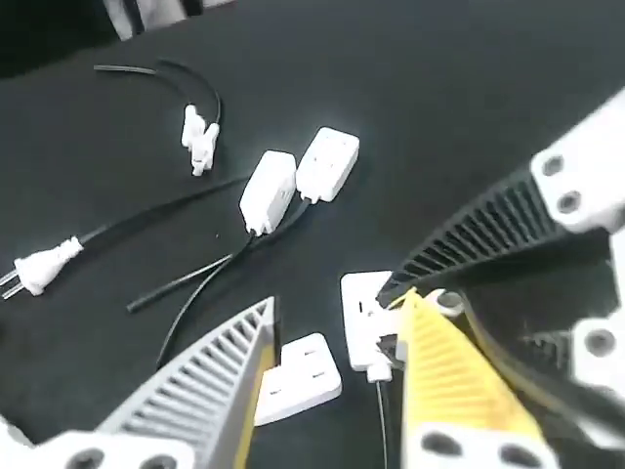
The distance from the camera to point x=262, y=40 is 43.6 cm.
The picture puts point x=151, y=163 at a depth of 36.7 cm.
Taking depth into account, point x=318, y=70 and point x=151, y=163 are 16.8 cm apart.
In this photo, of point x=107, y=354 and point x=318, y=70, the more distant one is point x=318, y=70.
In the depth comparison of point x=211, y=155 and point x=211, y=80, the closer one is point x=211, y=155.
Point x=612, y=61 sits 35.3 cm from the camera.
